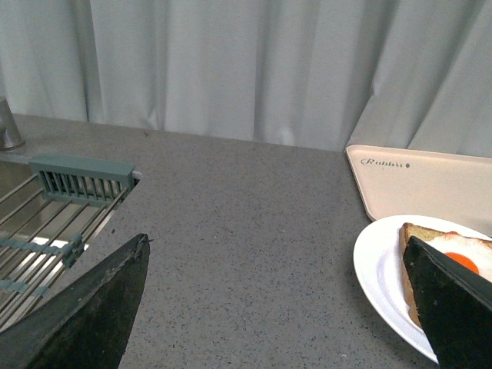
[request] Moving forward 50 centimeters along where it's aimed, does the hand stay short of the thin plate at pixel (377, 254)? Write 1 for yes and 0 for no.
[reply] 0
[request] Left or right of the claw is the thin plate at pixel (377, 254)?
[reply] That's right.
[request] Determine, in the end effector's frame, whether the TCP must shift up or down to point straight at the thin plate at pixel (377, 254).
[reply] It's down.
